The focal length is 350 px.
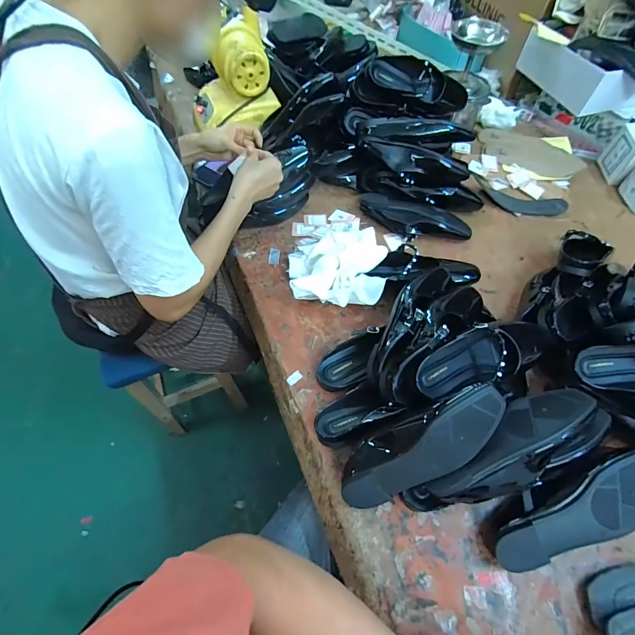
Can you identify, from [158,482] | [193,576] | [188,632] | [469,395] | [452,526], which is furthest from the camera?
[158,482]

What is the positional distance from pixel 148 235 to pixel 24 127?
15.2 centimetres

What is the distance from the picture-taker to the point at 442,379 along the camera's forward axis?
49.6 centimetres

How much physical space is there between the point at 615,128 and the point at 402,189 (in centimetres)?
62.7

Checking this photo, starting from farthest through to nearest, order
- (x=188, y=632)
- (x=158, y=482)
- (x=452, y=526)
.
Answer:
(x=158, y=482), (x=452, y=526), (x=188, y=632)

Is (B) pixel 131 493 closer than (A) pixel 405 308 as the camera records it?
No

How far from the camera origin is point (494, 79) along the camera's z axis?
1071 mm

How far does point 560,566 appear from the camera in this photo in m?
0.471

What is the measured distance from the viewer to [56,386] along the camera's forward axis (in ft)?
4.622

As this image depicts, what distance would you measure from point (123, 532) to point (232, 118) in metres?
1.278

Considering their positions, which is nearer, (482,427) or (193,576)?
(193,576)

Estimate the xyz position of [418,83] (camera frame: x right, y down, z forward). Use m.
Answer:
(0.222, -0.515, 0.776)

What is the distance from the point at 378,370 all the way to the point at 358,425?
0.287 feet

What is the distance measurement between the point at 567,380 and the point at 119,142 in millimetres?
694

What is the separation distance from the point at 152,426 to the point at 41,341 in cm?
65.7

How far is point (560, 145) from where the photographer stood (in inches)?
37.52

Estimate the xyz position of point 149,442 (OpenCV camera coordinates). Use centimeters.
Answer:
(-58.6, 43.5, 122.7)

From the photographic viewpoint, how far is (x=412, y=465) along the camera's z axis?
0.450 m

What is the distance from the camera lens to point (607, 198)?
2.851ft

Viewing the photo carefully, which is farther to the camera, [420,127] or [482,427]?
[420,127]

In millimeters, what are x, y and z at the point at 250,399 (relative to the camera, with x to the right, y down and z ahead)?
(-234, 287, 1234)

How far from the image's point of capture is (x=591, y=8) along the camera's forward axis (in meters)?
0.828

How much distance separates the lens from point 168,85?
3.441 feet
